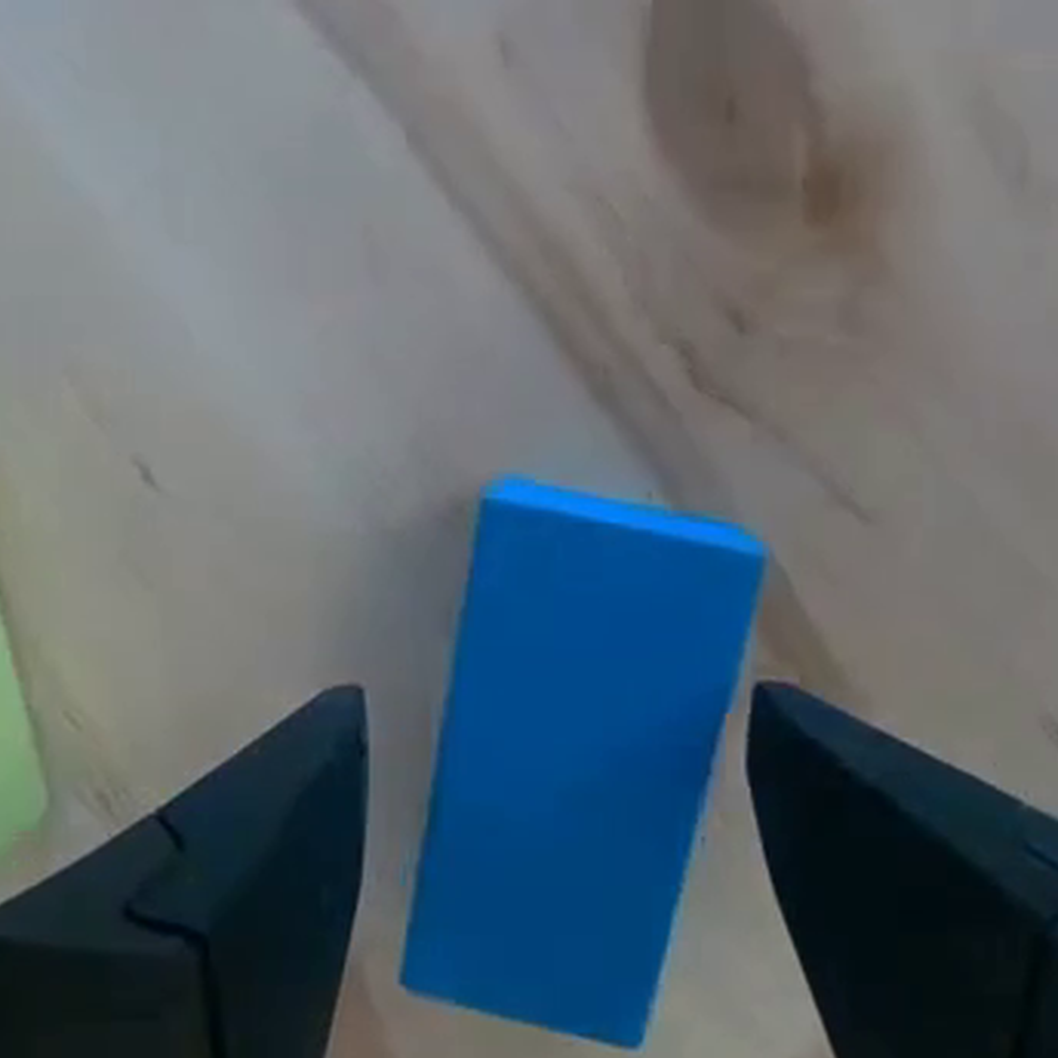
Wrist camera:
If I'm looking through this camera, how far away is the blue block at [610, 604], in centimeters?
10.5 cm
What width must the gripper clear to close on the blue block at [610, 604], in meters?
0.029 m
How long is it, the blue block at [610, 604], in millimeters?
61 mm
